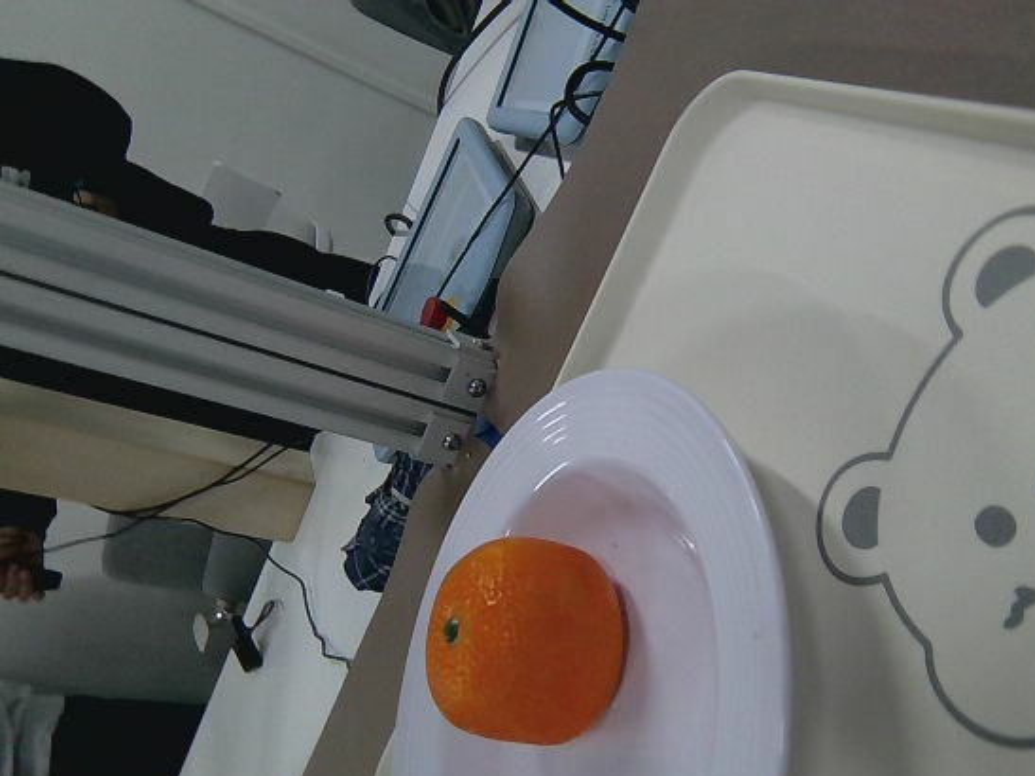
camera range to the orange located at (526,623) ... 26 cm.
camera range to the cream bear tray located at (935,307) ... 23 cm.
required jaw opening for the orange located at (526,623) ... 6 cm.
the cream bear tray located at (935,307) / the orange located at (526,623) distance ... 15 cm.
